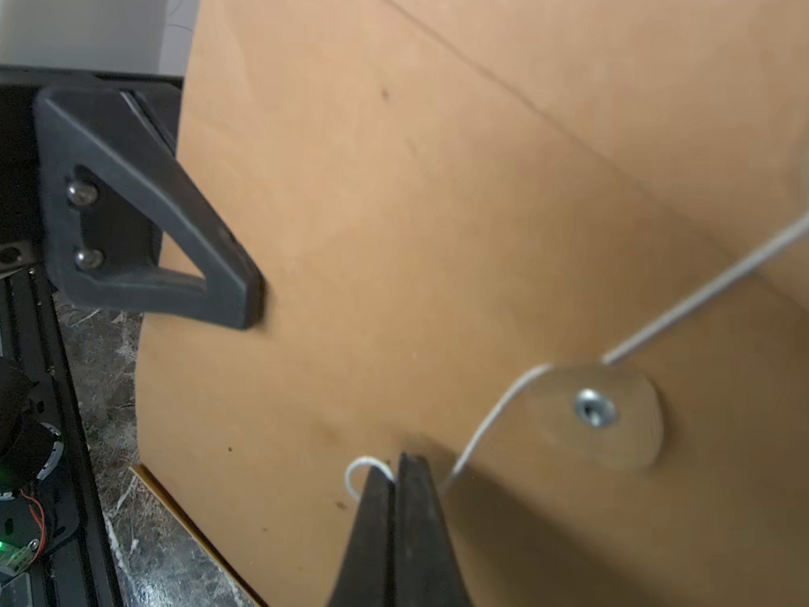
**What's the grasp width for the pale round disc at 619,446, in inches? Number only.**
0.8

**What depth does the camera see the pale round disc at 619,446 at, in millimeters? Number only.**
69

